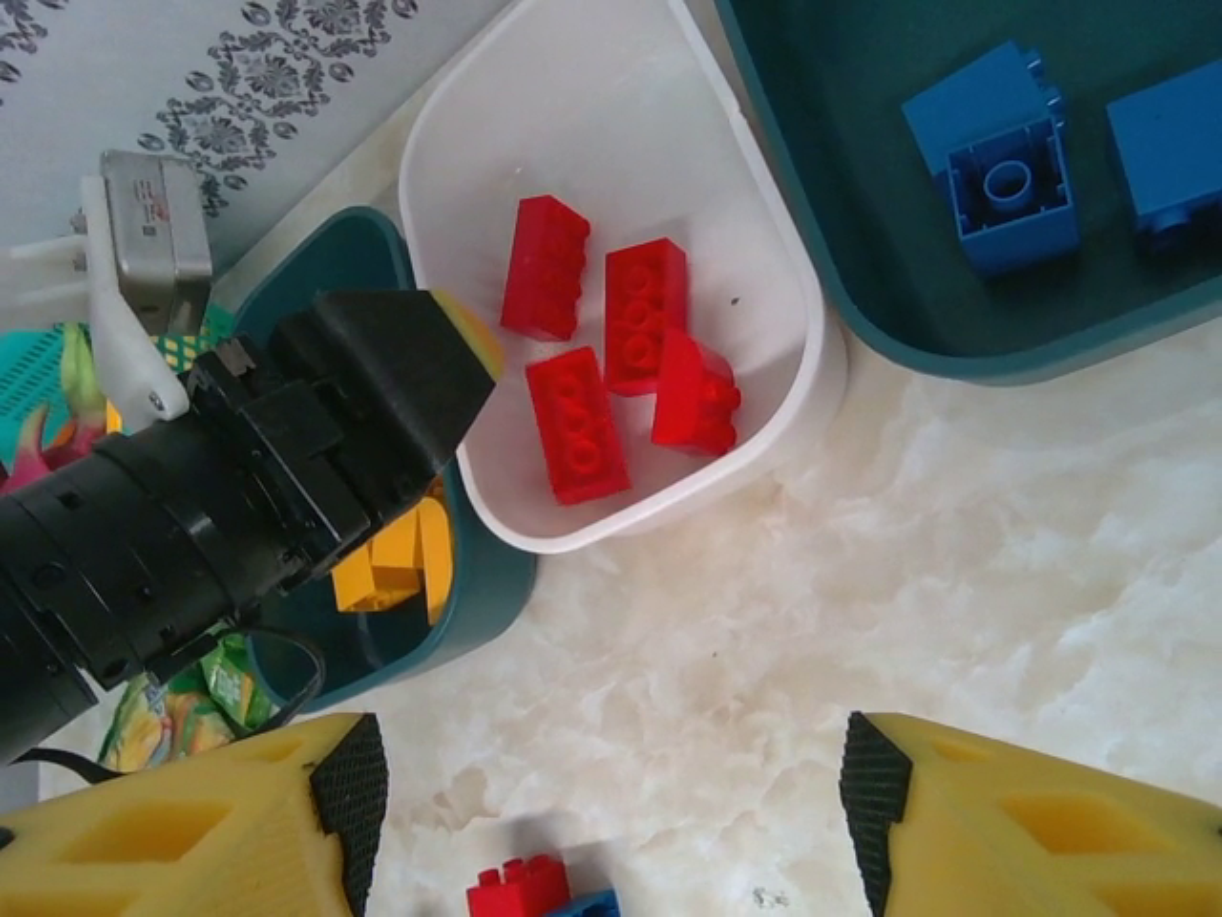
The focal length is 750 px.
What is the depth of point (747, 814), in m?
0.294
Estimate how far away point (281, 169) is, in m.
0.518
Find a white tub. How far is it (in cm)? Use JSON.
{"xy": [596, 104], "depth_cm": 38.3}
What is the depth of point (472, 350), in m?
0.232
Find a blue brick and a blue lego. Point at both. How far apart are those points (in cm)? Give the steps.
Blue brick: at (1012, 195), depth: about 23.1 cm
Blue lego: at (1165, 125), depth: about 21.7 cm
Gap across the image: about 4.0 cm
Depth gap = 23.1 - 21.7 = 1.4 cm
Distance = sqrt(gap across the image^2 + depth gap^2) = sqrt(4.0^2 + 1.4^2) = 4.2 cm
